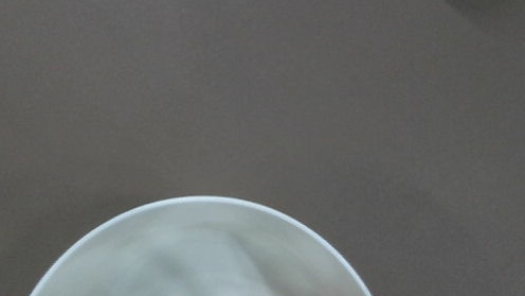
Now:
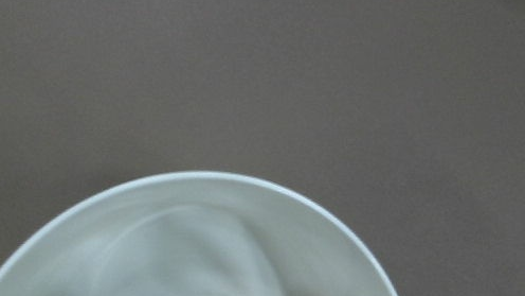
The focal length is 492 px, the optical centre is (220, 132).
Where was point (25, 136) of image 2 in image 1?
[49, 171]
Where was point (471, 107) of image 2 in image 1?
[450, 123]
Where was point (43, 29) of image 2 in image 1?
[60, 73]
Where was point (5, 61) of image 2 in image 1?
[28, 104]
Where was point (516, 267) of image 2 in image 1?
[498, 267]
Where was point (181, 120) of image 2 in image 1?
[188, 149]
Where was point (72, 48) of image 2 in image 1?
[87, 89]
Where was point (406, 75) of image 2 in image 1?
[390, 97]
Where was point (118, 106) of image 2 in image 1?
[130, 140]
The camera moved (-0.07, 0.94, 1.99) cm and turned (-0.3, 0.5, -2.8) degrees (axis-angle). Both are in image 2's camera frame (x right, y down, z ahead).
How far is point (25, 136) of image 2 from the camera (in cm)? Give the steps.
Same point in image 1: (49, 171)
Lens distortion: small
With the camera's turn undone = (49, 171) rotated by (0.3, -0.5, 2.8) degrees = (43, 160)
Shift in y = 160 - 136 = 24 px
Pixels from centre = 160 - 132 = 28 px
Depth = (focal length * move down - pixels from centre * move ahead) / shift = (492 * 0.94 - 28 * 1.99) / 24 = (462.48 - 55.72) / 24 = 406.76 / 24 = 16.9 cm
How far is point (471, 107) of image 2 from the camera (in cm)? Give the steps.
Same point in image 1: (450, 123)
Lens distortion: small
With the camera's turn undone = (450, 123) rotated by (0.3, -0.5, 2.8) degrees = (445, 132)
Shift in x = 445 - 471 = -26 px
Pixels from centre = 445 - 220 = 225 px
Depth = (focal length * move right - pixels from centre * move ahead) / shift = (492 * (-0.07) - 225 * 1.99) / (-26) = (-34.44 - 447.75) / (-26) = -482.19 / (-26) = 18.5 cm
